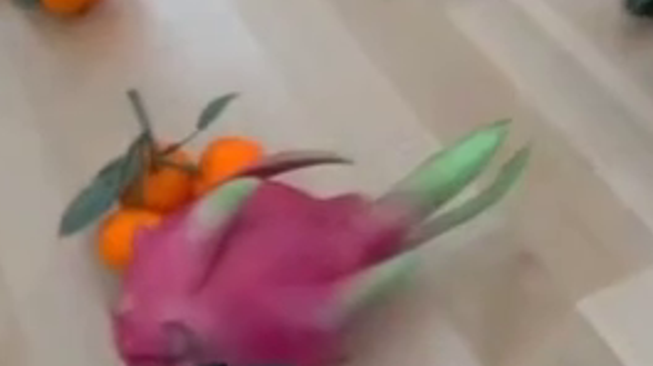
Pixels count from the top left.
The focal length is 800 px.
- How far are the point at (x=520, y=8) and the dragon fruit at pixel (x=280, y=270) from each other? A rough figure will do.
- 24 centimeters
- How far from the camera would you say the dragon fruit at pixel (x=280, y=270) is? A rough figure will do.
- 31 centimeters
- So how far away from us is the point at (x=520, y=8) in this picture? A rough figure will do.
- 47 centimeters
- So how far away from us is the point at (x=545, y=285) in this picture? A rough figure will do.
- 37 centimeters
